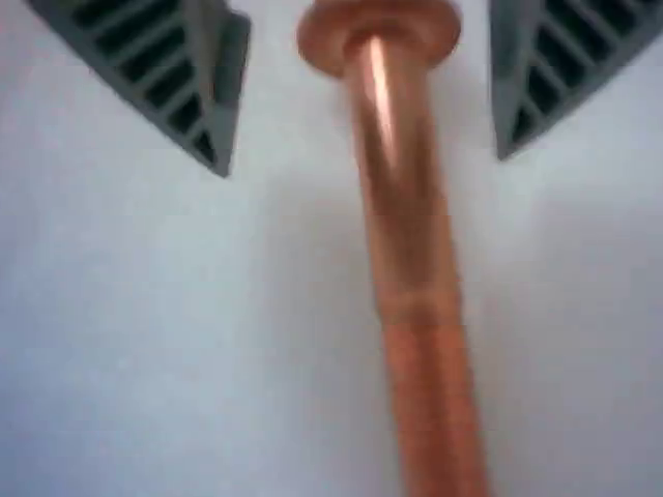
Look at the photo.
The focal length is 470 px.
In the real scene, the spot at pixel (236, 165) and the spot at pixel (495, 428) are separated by 15.6 cm, point to point.
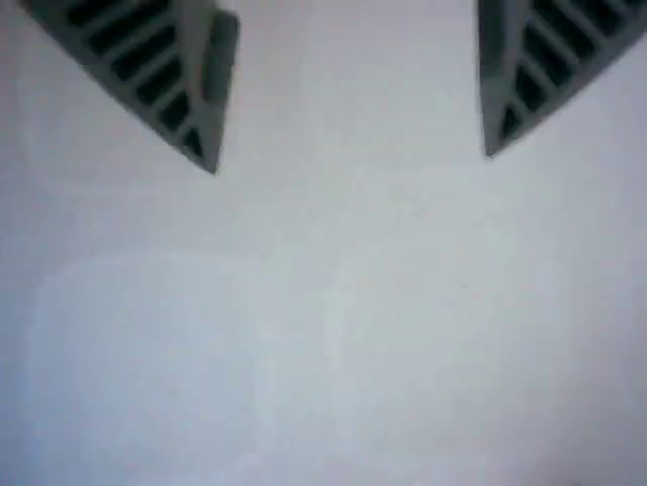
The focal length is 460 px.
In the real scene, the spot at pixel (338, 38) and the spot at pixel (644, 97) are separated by 17.0 cm, point to point.
